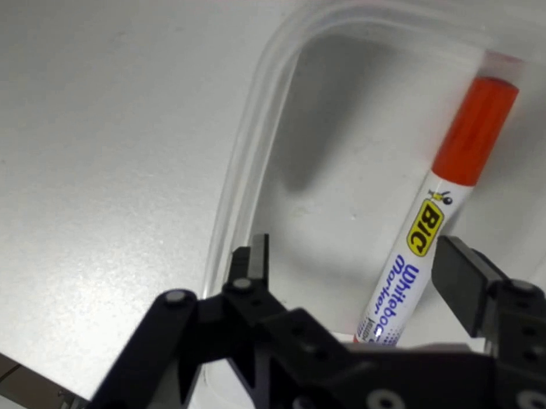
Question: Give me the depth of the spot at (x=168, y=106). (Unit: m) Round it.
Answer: Around 0.16 m

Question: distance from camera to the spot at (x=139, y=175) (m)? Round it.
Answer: Around 0.18 m

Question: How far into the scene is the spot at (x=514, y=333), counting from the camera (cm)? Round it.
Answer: Around 10 cm

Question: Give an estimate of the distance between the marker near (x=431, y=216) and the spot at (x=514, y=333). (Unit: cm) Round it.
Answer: Around 8 cm

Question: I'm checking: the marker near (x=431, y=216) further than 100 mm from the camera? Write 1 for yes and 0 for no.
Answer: 1

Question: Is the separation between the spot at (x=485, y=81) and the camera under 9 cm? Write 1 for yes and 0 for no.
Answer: 0

